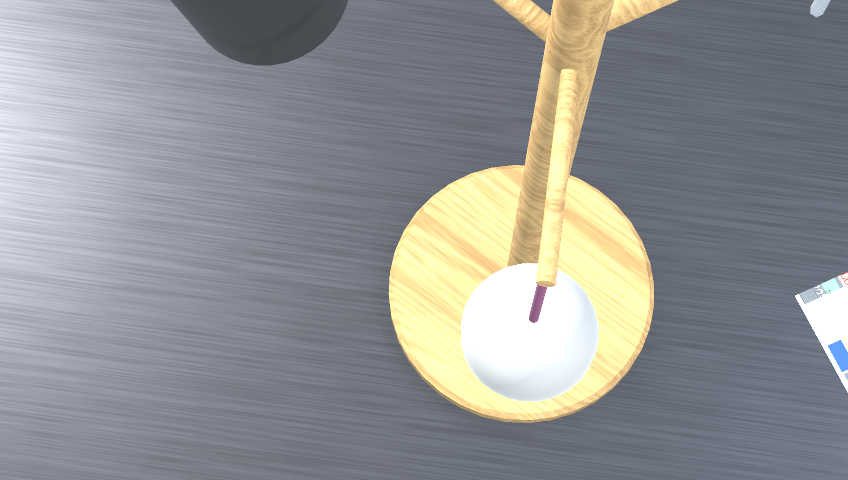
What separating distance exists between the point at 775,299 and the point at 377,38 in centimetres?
28.1

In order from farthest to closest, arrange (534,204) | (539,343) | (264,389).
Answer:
(264,389) > (534,204) > (539,343)

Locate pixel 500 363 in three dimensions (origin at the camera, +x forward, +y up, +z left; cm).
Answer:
(58.9, -4.9, -3.0)

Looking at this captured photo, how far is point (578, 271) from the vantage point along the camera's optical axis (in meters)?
0.837

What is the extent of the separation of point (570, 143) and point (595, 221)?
0.324m

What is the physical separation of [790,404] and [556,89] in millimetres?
347

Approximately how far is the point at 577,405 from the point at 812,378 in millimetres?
135

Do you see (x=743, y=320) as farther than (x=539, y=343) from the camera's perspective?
Yes

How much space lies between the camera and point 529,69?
0.891 meters

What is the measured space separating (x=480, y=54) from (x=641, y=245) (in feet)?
0.505

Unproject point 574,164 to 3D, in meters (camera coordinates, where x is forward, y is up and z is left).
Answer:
(0.872, 0.044, -0.088)

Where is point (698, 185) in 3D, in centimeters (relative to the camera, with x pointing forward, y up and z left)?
(86.8, 3.2, -16.0)

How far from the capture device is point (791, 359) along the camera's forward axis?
836mm

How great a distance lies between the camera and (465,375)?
819mm

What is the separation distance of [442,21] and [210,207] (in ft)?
0.592

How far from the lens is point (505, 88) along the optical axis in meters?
0.888

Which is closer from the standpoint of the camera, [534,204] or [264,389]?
[534,204]

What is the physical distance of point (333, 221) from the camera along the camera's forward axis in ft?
2.827

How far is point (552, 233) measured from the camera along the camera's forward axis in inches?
20.22

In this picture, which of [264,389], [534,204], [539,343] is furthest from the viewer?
[264,389]

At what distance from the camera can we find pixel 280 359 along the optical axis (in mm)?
836

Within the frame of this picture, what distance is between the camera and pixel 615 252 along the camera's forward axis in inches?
33.10
